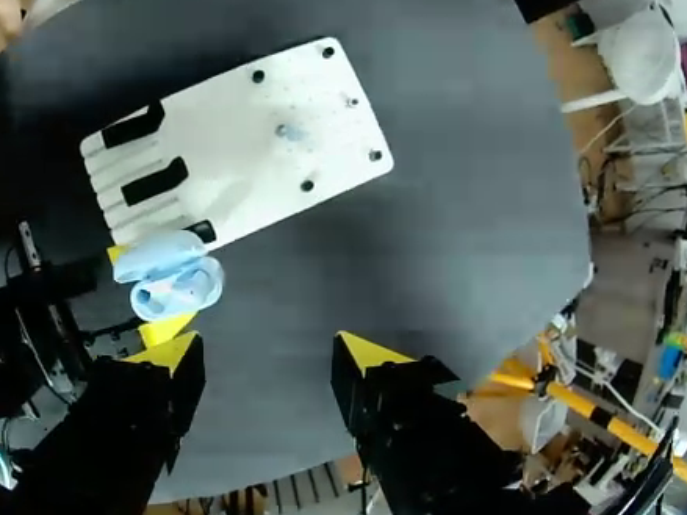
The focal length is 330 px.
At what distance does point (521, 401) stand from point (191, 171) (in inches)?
75.12

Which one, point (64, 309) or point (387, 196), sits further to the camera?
point (387, 196)

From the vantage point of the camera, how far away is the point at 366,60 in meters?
0.324

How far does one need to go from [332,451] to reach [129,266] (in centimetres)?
38.5

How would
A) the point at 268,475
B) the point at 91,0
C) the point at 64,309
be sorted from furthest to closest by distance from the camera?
the point at 268,475
the point at 91,0
the point at 64,309

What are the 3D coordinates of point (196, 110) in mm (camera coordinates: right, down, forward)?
(-139, -142, 274)

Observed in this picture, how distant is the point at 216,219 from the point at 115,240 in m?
0.108

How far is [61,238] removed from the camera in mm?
255

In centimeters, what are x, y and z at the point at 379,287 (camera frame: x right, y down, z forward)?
(4.1, 3.3, 37.1)

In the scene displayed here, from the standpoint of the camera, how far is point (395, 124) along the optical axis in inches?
13.62

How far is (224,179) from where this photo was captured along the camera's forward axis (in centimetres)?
29.5

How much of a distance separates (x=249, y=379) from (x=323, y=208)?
20.5 centimetres

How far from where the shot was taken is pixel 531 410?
5.104 ft

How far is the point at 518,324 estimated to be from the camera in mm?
464

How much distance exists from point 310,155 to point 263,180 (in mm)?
53

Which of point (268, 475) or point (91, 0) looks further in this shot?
point (268, 475)

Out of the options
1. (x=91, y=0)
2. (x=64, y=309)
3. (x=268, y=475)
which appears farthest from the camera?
(x=268, y=475)

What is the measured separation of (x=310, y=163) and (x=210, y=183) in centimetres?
10.0

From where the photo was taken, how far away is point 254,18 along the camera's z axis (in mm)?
278

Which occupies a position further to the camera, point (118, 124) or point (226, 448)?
point (226, 448)

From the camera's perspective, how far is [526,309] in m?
0.464

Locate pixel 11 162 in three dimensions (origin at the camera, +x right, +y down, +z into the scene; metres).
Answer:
(-0.364, -0.097, 0.217)

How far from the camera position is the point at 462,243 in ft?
1.308
